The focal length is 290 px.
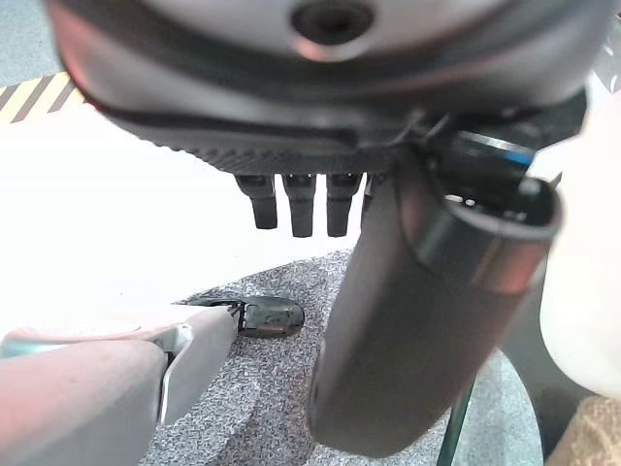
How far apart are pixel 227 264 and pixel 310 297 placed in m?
0.163

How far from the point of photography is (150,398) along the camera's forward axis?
0.164 meters

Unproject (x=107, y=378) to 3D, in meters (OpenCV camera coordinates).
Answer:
(-0.099, 0.060, 0.132)

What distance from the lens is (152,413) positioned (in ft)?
0.550

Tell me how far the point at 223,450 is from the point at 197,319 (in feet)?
1.089

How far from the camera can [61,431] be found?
0.318ft

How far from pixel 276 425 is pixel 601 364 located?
1.495 feet

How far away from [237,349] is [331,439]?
43.8 cm

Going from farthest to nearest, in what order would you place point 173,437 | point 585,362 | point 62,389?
point 173,437 → point 585,362 → point 62,389

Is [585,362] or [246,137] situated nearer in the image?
[246,137]

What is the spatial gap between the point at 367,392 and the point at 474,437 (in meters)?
0.660

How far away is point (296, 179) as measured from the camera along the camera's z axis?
0.137 metres

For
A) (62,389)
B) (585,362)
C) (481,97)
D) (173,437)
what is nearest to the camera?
(481,97)

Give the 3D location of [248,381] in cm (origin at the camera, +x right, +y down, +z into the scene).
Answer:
(-13.0, 22.9, 49.5)

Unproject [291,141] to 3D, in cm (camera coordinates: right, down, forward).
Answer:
(-0.7, -2.2, 6.1)

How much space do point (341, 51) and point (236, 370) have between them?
0.531 m

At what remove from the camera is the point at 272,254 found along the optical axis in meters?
0.548

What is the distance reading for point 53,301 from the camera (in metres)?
0.479

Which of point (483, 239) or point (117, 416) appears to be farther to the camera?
point (117, 416)

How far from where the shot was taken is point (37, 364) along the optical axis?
0.401 feet

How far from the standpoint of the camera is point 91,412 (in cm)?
11.3

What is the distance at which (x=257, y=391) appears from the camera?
0.494 meters

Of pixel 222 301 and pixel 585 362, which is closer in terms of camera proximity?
pixel 585 362
